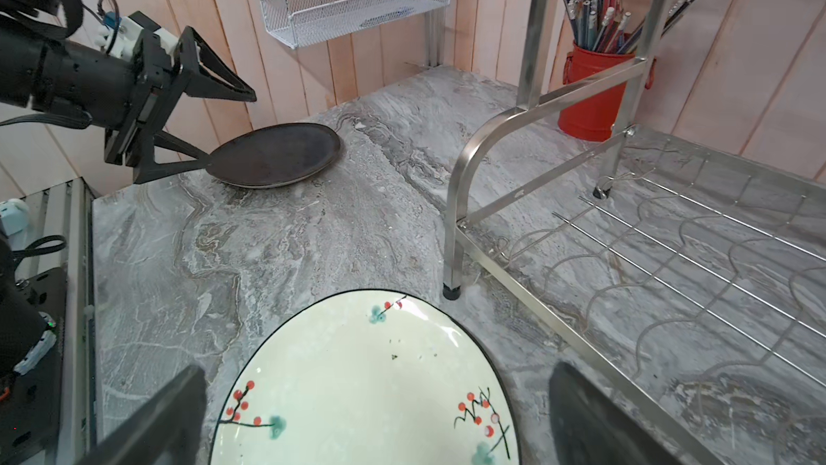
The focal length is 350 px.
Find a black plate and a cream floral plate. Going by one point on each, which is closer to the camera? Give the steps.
Black plate: at (276, 155), depth ≈ 54.7 cm
Cream floral plate: at (366, 408), depth ≈ 25.0 cm
Depths: 25.0 < 54.7
Closer: cream floral plate
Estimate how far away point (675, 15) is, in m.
0.402
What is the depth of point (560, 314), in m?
0.302
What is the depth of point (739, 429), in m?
0.229
